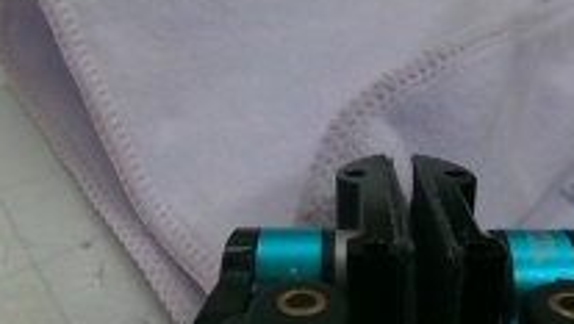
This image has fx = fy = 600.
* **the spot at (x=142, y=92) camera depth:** 16 cm
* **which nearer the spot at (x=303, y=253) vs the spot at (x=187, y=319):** The spot at (x=303, y=253)
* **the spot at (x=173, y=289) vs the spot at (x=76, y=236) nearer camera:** The spot at (x=173, y=289)
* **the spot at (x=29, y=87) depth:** 17 cm
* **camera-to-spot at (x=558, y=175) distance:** 18 cm
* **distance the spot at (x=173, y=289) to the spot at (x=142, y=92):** 6 cm
